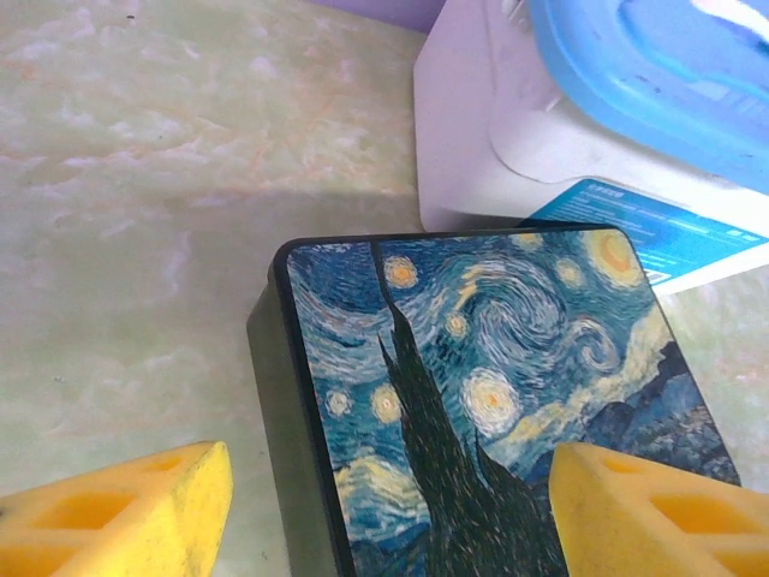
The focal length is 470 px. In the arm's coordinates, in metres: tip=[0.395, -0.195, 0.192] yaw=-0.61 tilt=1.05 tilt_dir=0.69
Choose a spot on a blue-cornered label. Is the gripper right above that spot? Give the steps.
Blue-cornered label: pixel (677, 241)
Spot straight below the gripper: (243, 489)
Gap right in the image ≈ 0.261 m
Gap up in the image ≈ 0.168 m
Image right, in the arm's axes = (cos(yaw), sin(yaw)) = (cos(-0.61), sin(-0.61)) = (0.820, -0.573)
Image up, in the arm's axes = (-sin(yaw), cos(yaw)) = (0.573, 0.820)
Move = gap right × image right + gap up × image up = 0.261 × (0.820, -0.573) + 0.168 × (0.573, 0.820) = (0.310, -0.012) m
Goal = tip + move = (0.395, -0.195) + (0.310, -0.012) = (0.705, -0.207) m
Distance to move = √(0.310² + (-0.012)²) = 0.310 m
Lined up (within 0.02 m)? 0.310 ≥ 0.02, so no
